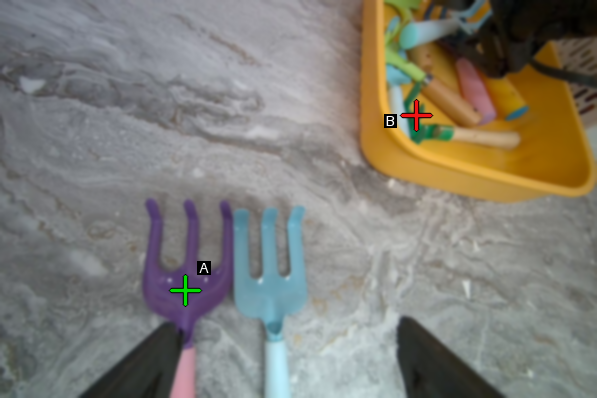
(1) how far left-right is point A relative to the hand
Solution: Left: 8.1 cm.
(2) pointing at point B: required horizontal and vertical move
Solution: Right: 15.8 cm, up: 4.9 cm.
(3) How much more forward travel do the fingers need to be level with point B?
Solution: 22.9 cm.
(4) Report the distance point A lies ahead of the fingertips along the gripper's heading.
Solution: 6.9 cm.
